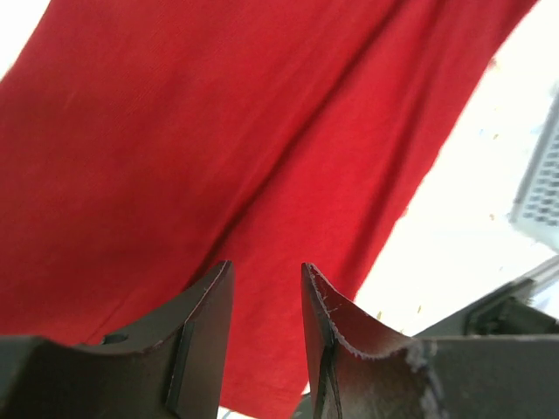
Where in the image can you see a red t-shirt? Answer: (217,131)
